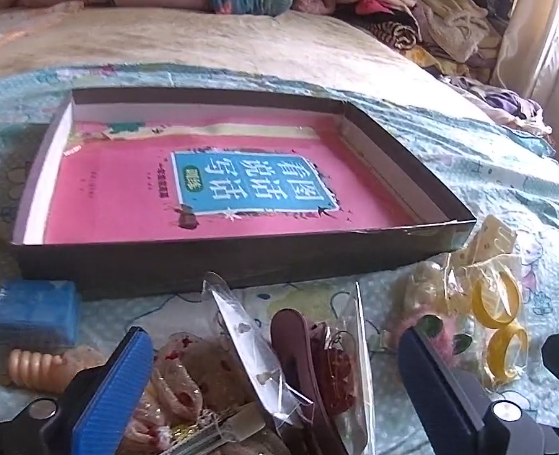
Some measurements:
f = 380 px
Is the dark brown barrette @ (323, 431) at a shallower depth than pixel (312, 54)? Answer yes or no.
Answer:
yes
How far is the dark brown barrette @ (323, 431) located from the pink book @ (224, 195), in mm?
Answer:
about 186 mm
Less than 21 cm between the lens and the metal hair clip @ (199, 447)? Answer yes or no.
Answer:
yes
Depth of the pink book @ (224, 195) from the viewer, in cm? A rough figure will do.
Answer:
about 28 cm
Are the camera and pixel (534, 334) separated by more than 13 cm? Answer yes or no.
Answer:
yes
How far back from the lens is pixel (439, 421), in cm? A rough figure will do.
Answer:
about 8 cm
